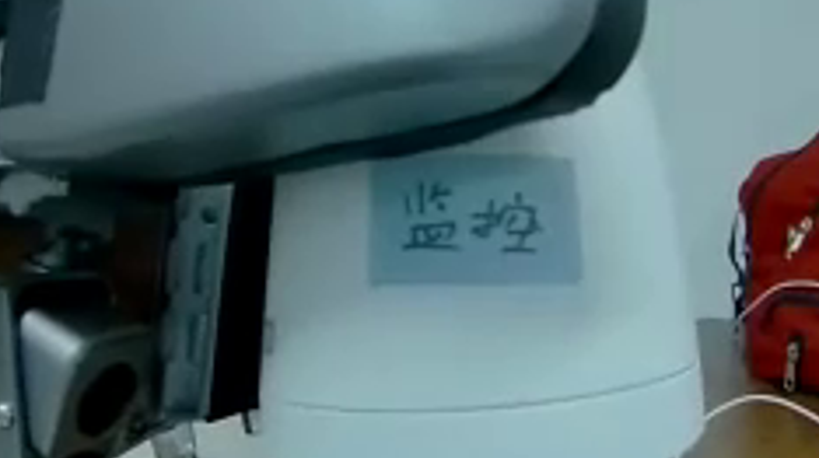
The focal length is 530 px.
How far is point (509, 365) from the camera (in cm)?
6.4
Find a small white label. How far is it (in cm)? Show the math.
Position in the image: (481, 218)
Opposite edges: (372, 220), (579, 220)
Size in pixels = 579 - 372 = 207 px
Physical size ≈ 2.7 cm
Depth = focal length · physical size / size in pixels = 530 · 2.7 / 207 = 6.9 cm
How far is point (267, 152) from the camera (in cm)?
6.5
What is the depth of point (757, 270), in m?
0.565
